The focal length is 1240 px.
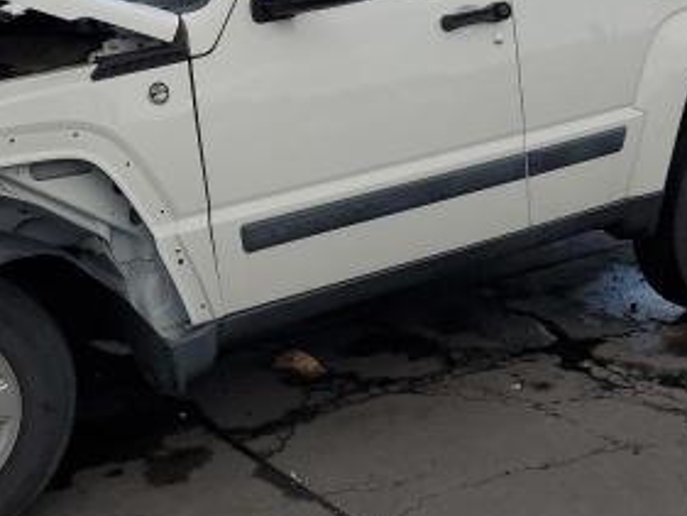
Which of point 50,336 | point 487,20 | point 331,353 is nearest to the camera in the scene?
point 50,336

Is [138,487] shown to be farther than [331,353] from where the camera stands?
No

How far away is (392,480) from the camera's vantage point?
12.3 ft

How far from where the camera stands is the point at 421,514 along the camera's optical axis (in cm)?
354

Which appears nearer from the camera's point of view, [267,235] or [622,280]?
[267,235]

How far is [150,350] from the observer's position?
355 cm

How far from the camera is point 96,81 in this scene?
3.29 meters

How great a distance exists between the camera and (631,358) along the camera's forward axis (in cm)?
466

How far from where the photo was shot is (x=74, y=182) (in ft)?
11.0

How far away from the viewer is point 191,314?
3.56 meters

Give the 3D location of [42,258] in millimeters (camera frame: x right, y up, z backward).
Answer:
(-853, -1, -3477)

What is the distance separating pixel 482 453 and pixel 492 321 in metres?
1.20

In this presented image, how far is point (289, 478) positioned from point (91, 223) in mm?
996

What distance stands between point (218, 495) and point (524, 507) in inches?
34.2

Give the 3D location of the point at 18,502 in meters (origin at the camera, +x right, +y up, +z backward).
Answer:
(-0.89, -0.67, -3.38)

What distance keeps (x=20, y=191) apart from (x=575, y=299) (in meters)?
2.75

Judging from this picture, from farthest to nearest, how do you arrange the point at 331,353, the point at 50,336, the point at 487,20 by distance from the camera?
the point at 331,353 → the point at 487,20 → the point at 50,336

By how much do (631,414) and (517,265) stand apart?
5.21ft

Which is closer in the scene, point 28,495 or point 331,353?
point 28,495

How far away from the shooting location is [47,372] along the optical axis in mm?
3361

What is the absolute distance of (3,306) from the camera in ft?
10.7

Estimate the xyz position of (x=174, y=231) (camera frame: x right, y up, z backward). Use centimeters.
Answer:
(-48, 8, -348)

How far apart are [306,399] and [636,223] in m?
1.38
